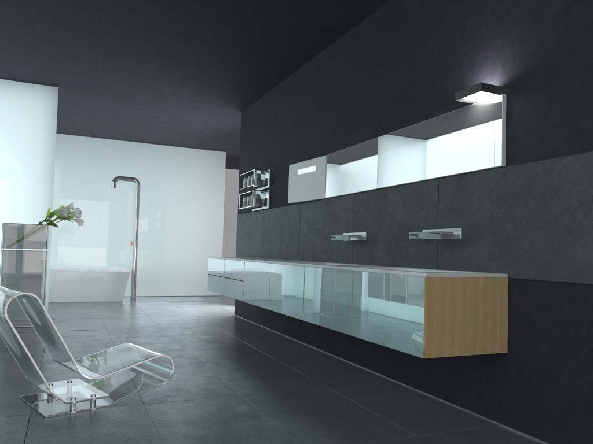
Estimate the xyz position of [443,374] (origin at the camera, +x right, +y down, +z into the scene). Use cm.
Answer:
(122, 118, 425)

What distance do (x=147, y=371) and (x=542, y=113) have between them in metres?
3.67

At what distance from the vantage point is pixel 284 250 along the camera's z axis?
24.3 ft

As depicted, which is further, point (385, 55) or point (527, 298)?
point (385, 55)

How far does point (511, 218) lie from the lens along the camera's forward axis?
3.64m

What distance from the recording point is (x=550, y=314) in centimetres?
334

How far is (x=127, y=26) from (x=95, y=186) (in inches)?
270

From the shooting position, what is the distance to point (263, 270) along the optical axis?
611 centimetres

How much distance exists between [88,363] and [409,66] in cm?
387

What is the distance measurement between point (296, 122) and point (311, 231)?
1688mm

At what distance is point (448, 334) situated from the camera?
11.2 feet

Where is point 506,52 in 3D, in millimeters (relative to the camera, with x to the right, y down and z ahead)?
(1545, -1329, 3778)

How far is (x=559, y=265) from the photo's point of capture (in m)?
3.28

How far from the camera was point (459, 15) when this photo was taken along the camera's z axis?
426cm

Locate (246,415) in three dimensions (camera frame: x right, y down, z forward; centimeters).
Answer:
(-36, 132, 372)

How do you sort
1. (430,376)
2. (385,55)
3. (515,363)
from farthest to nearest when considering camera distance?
(385,55), (430,376), (515,363)

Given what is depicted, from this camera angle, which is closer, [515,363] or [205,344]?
[515,363]

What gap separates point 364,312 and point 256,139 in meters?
5.41

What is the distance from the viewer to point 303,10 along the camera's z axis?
5500 millimetres

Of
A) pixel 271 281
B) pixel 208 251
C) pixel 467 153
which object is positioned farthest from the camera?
pixel 208 251

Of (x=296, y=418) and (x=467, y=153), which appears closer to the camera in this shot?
(x=296, y=418)

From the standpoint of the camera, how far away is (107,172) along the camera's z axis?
1226cm

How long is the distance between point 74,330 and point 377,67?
17.6 ft
